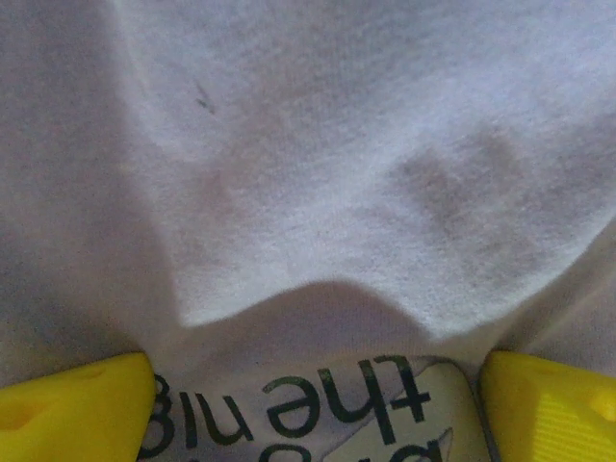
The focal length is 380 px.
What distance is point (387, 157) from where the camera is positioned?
78 millimetres

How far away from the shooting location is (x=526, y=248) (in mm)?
83

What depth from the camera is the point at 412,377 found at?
90 millimetres

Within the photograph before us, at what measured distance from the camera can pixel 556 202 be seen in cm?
8.1

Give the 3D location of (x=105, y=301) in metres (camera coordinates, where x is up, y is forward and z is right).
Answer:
(-0.017, 0.088, -0.047)

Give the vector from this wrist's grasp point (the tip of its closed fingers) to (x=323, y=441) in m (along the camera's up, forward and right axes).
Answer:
(-0.016, -0.004, 0.002)

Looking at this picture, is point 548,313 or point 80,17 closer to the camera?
point 80,17

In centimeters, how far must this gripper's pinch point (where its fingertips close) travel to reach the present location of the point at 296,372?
0.7

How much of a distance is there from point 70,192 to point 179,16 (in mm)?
43

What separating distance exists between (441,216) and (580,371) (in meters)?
0.042

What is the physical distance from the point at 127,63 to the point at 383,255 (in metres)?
0.065

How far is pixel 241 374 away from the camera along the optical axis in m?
0.089

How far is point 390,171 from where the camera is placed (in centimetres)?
7.8

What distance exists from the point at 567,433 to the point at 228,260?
0.071 metres

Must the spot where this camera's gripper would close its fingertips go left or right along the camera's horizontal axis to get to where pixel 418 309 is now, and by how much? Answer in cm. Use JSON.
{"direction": "right", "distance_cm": 2.3}

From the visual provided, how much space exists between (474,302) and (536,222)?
0.022 meters

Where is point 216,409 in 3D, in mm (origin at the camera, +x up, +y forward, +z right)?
(-43, 91, -22)

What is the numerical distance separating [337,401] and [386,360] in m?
0.015

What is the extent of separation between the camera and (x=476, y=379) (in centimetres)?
9.5

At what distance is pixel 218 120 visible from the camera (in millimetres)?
76

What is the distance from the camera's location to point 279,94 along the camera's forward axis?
0.243ft

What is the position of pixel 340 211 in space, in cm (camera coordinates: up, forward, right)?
(0.4, 8.1, 0.7)
